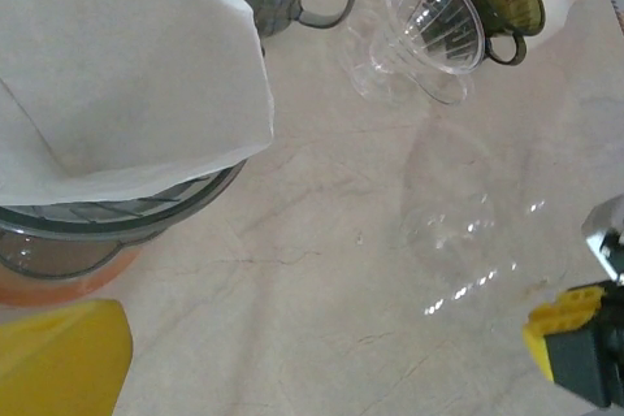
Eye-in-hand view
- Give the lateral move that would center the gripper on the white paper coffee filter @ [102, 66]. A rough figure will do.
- Left by 99 mm.
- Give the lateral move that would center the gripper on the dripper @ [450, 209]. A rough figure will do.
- Right by 63 mm.
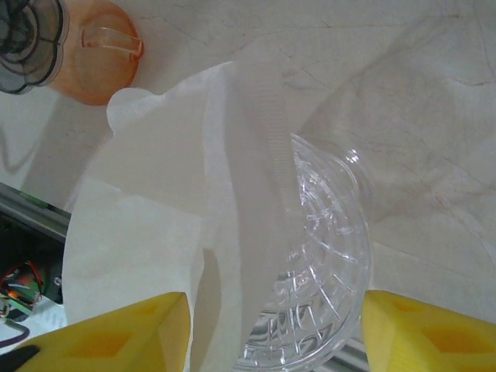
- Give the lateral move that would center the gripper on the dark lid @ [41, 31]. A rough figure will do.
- Left by 175 mm.
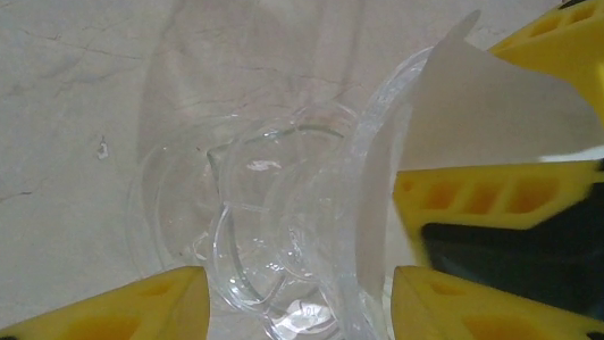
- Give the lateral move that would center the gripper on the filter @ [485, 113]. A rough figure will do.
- Right by 58 mm.
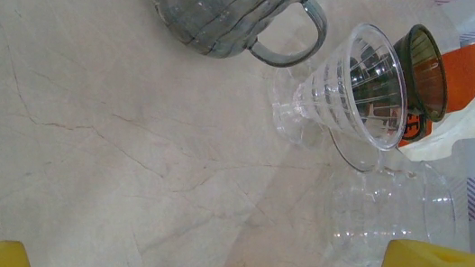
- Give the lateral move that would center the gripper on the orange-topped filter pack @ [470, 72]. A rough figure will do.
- Right by 300 mm.
